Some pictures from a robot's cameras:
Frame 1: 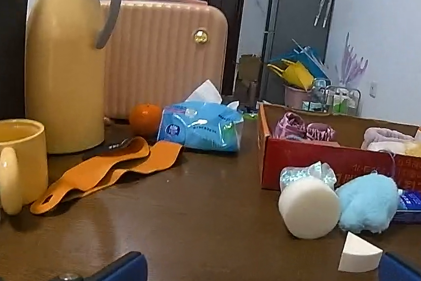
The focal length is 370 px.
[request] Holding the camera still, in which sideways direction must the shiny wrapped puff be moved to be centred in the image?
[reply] left
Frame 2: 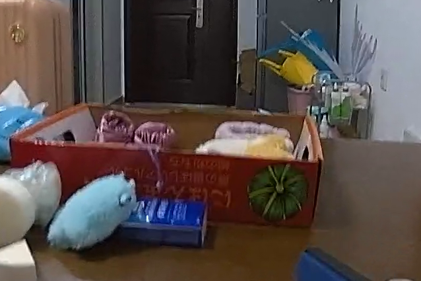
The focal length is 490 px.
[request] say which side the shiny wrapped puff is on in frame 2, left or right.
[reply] left
